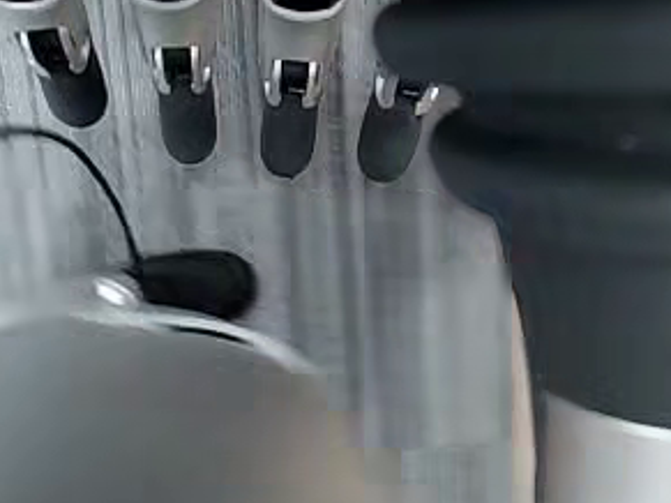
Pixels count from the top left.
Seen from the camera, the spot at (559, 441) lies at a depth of seven centimetres.
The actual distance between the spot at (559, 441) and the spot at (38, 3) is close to thirteen centimetres.
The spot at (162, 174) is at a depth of fifty-nine centimetres.
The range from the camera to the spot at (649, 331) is six centimetres.
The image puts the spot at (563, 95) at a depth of six centimetres.
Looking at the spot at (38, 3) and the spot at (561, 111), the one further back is the spot at (38, 3).
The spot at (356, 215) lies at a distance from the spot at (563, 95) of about fifty-eight centimetres.
